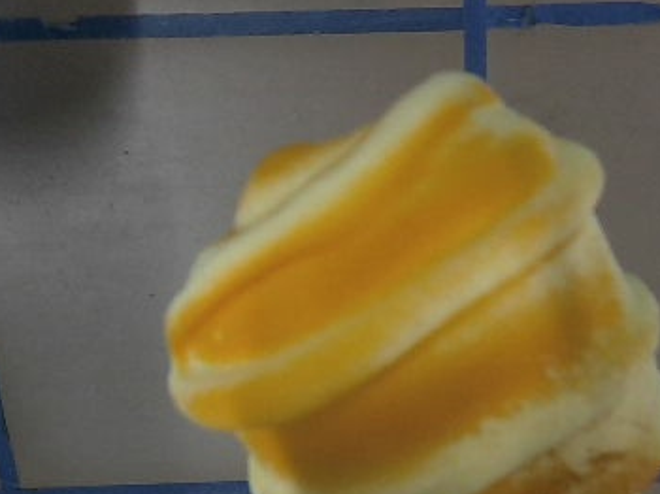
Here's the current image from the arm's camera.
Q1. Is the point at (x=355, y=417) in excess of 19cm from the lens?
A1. no

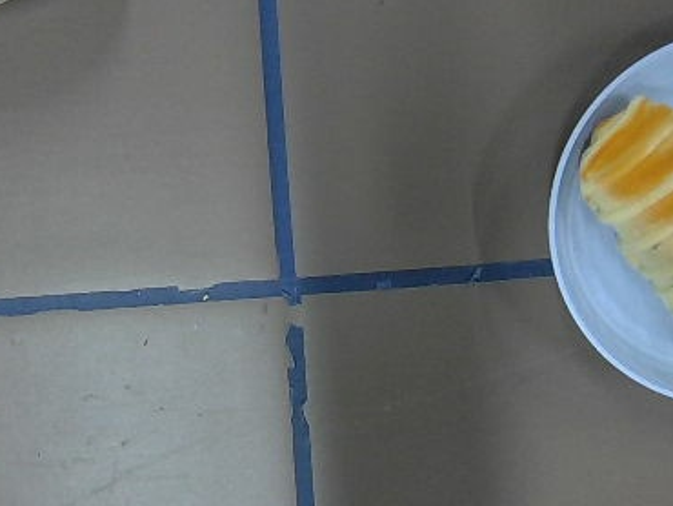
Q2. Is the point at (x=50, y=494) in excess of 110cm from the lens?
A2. no

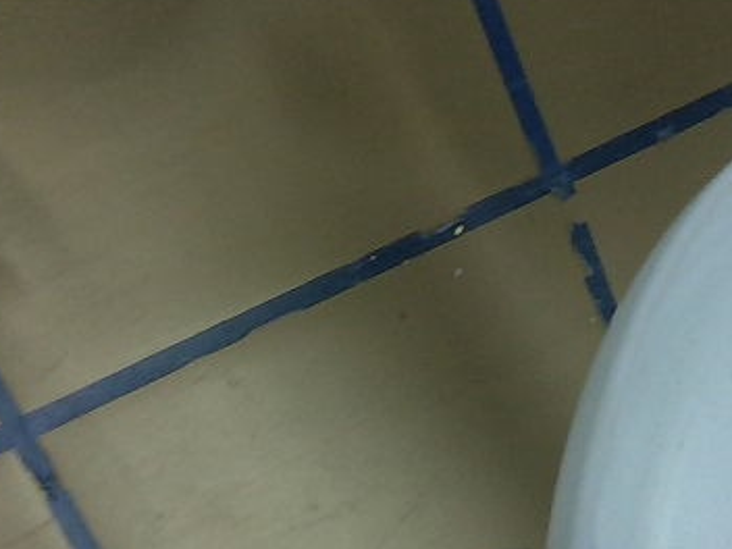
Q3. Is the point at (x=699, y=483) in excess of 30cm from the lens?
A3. no

